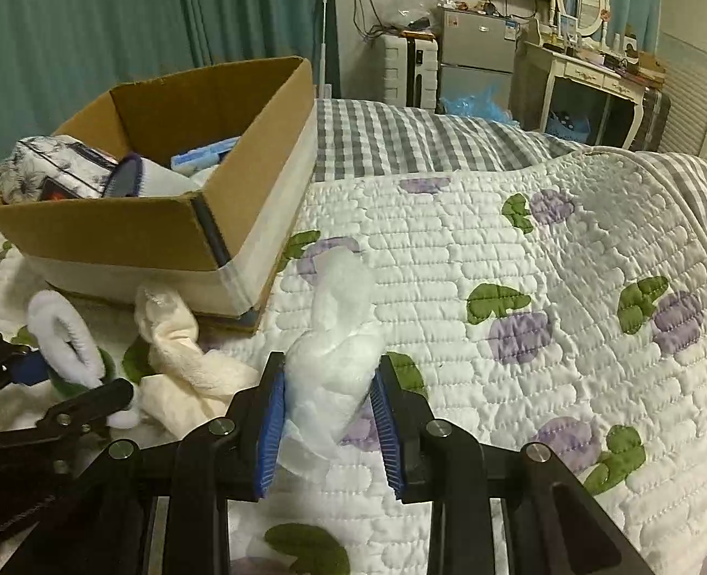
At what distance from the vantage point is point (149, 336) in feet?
0.46

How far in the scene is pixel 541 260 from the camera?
0.22 m

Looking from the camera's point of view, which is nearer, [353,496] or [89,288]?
[353,496]

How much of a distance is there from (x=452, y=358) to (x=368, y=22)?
77.79 inches

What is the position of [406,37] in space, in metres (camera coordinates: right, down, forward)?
(0.266, -1.134, 1.223)

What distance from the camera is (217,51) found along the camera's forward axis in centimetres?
155.9

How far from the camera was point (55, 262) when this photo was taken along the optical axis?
0.16 meters

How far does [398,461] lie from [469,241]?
0.20m

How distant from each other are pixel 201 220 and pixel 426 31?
65.24 inches

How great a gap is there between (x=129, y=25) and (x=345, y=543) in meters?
1.84

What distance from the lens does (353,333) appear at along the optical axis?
0.12 metres

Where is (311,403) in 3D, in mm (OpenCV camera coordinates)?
(-14, 39, 109)

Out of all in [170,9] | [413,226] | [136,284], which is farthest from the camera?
[170,9]

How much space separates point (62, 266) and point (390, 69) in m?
1.59

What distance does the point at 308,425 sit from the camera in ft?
0.35

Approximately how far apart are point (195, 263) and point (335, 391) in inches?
3.36

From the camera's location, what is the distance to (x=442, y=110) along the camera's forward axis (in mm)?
1431

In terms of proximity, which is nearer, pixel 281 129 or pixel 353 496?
pixel 353 496

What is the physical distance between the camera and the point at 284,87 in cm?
17.5

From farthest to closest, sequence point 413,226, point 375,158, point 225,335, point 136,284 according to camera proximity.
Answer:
point 375,158
point 413,226
point 225,335
point 136,284

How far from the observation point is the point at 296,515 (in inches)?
5.37

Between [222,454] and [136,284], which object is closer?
[222,454]

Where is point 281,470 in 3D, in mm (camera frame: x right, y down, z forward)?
(-35, 95, 153)
